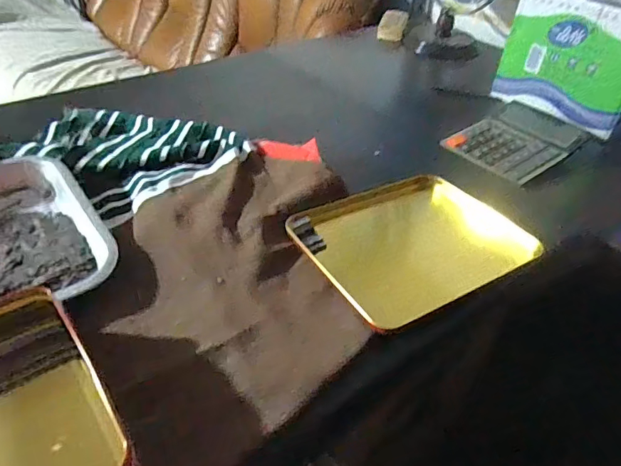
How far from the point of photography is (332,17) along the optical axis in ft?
4.159

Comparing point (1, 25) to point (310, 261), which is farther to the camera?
point (1, 25)

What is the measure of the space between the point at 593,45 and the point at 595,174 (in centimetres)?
21.4

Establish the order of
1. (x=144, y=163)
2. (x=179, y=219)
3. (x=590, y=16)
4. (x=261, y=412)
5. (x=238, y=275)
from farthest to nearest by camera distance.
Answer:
(x=590, y=16)
(x=144, y=163)
(x=179, y=219)
(x=238, y=275)
(x=261, y=412)

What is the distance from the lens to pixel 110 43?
220.8cm

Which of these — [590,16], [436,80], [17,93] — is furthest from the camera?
[17,93]

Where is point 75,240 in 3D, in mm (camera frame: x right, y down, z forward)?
(-258, 8, 513)

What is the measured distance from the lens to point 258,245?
515 mm

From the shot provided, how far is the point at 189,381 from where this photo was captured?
1.293 feet

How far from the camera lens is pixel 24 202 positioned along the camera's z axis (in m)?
0.567

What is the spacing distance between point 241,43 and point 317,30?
525 mm

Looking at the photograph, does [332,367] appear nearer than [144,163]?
Yes

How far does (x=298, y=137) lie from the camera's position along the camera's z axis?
0.928m

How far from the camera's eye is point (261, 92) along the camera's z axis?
915 millimetres

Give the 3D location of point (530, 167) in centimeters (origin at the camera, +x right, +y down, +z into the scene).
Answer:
(33.3, -9.8, 70.6)

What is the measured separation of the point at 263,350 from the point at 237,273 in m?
0.100

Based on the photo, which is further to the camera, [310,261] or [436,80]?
[436,80]

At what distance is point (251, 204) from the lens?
0.570 m

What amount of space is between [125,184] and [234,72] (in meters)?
0.395

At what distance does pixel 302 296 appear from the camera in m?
0.472

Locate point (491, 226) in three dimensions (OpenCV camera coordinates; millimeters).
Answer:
(223, -7, 579)

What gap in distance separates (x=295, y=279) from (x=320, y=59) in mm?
864

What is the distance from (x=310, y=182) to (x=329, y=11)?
862 mm
